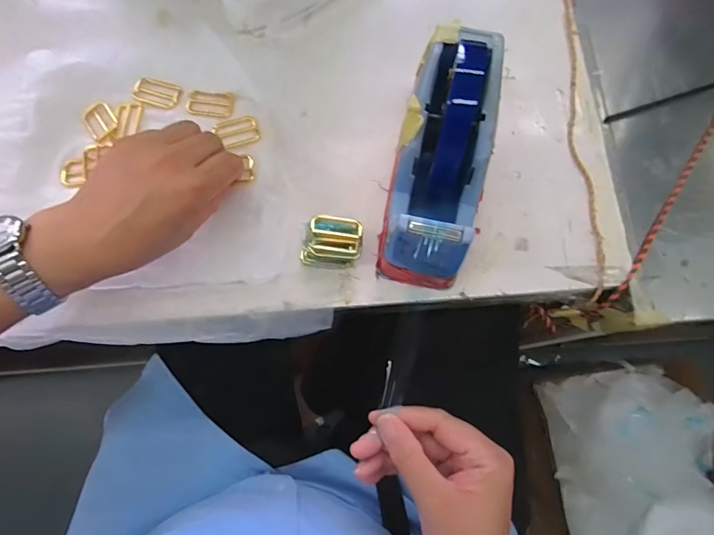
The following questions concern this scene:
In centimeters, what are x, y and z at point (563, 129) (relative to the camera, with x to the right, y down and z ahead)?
(20.5, -13.7, 42.6)

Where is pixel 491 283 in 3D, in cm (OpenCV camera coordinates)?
(12.5, 1.5, 39.2)

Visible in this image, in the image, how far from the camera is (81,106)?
42.2 cm

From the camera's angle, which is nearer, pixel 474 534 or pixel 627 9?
pixel 474 534

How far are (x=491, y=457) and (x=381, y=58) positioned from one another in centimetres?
40.3

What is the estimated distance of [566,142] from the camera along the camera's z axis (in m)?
0.420

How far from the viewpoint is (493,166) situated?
42.2 cm

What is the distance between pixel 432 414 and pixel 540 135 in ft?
0.976

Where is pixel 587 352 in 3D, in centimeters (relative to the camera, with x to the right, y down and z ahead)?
(56.4, 20.9, 102.8)

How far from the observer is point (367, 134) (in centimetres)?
43.2

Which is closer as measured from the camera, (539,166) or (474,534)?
(474,534)

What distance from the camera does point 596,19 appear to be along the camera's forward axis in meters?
0.841

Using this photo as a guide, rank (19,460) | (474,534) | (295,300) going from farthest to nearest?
1. (19,460)
2. (295,300)
3. (474,534)

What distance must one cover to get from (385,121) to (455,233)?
0.609 feet

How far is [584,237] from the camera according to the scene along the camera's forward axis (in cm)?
39.8

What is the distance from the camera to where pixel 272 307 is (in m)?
0.382

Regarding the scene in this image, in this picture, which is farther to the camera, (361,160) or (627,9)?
(627,9)

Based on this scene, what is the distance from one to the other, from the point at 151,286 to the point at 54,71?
241mm

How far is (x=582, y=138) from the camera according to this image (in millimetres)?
425

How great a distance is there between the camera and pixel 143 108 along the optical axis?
421 millimetres

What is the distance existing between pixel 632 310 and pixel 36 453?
1367 millimetres

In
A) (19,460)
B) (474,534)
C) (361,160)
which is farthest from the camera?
(19,460)

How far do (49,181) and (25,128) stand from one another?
2.10 inches
